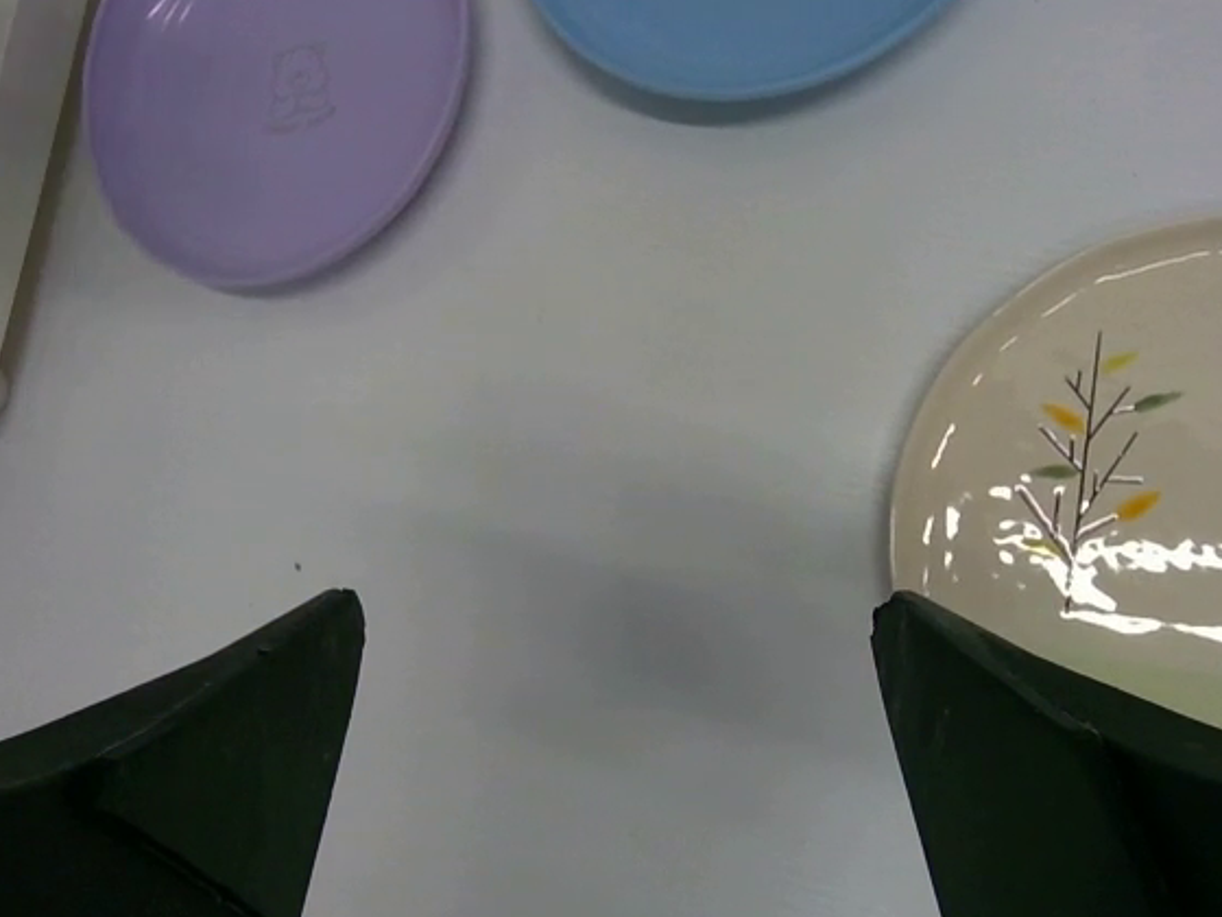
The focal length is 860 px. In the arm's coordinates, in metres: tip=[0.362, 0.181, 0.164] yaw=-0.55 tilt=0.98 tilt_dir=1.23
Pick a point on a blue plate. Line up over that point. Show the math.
Blue plate: pixel (686, 25)
Spot straight below the gripper: (768, 586)
Gap right in the image ≈ -0.024 m
Gap up in the image ≈ 0.219 m
Image right, in the arm's axes = (cos(yaw), sin(yaw)) = (cos(-0.55), sin(-0.55)) = (0.853, -0.523)
Image up, in the arm's axes = (-sin(yaw), cos(yaw)) = (0.523, 0.853)
Move = gap right × image right + gap up × image up = -0.024 × (0.853, -0.523) + 0.219 × (0.523, 0.853) = (0.094, 0.199) m
New position = tip + move = (0.362, 0.181) + (0.094, 0.199) = (0.456, 0.380) m
Distance to move = √(0.094² + 0.199²) = 0.220 m
Lined up before moving (within 0.02 m)? 0.220 ≥ 0.02, so no
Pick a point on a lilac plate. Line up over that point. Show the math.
Lilac plate: pixel (273, 92)
Spot straight below the gripper: (768, 586)
Gap right in the image ≈ -0.221 m
Gap up in the image ≈ 0.228 m
Image right, in the arm's axes = (cos(yaw), sin(yaw)) = (cos(-0.55), sin(-0.55)) = (0.853, -0.523)
Image up, in the arm's axes = (-sin(yaw), cos(yaw)) = (0.523, 0.853)
Move = gap right × image right + gap up × image up = -0.221 × (0.853, -0.523) + 0.228 × (0.523, 0.853) = (-0.069, 0.310) m
New position = tip + move = (0.362, 0.181) + (-0.069, 0.310) = (0.293, 0.491) m
Distance to move = √((-0.069)² + 0.310²) = 0.318 m
Lined up before moving (within 0.02 m)? 0.318 ≥ 0.02, so no
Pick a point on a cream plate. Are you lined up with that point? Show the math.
Cream plate: pixel (1103, 496)
Spot straight below the gripper: (768, 586)
Gap right in the image ≈ 0.112 m
Gap up in the image ≈ 0.029 m
Image right, in the arm's axes = (cos(yaw), sin(yaw)) = (cos(-0.55), sin(-0.55)) = (0.853, -0.523)
Image up, in the arm's axes = (-sin(yaw), cos(yaw)) = (0.523, 0.853)
Move = gap right × image right + gap up × image up = 0.112 × (0.853, -0.523) + 0.029 × (0.523, 0.853) = (0.111, -0.034) m
New position = tip + move = (0.362, 0.181) + (0.111, -0.034) = (0.473, 0.147) m
Distance to move = √(0.111² + (-0.034)²) = 0.116 m
Lined up (within 0.02 m)? 0.116 ≥ 0.02, so no
